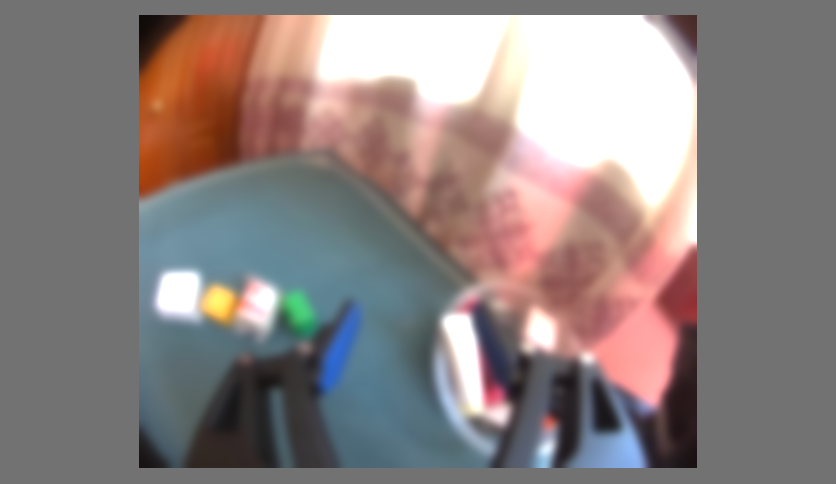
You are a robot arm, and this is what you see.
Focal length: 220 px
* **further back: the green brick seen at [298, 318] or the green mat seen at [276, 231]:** green mat
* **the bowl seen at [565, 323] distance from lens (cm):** 24.8
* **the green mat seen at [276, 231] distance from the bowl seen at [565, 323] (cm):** 43.1
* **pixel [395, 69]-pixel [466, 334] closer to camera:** pixel [466, 334]
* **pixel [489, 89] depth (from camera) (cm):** 21.8
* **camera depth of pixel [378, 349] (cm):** 18.8
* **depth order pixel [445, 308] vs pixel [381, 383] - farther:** pixel [445, 308]
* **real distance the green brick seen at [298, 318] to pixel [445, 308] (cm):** 16.8
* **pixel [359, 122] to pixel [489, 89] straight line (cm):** 34.7
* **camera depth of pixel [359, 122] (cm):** 45.7
